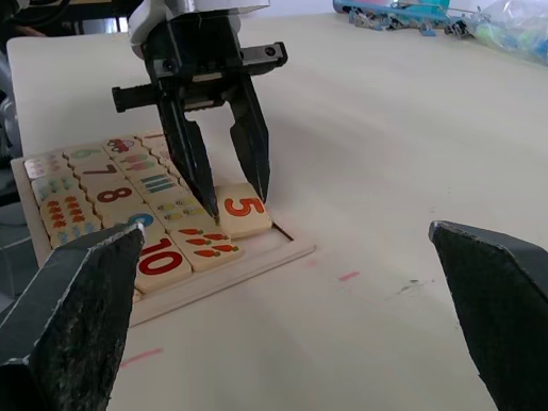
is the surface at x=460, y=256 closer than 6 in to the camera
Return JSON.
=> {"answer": true}
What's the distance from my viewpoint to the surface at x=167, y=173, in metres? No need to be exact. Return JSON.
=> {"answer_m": 0.29}
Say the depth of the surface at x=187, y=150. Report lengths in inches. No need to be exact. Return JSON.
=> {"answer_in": 9}
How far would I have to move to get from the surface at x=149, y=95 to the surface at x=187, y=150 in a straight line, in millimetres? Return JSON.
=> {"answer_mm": 47}
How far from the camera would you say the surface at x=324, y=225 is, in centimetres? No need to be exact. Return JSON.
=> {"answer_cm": 25}
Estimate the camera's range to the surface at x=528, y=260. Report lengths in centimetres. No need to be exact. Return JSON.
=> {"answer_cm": 7}
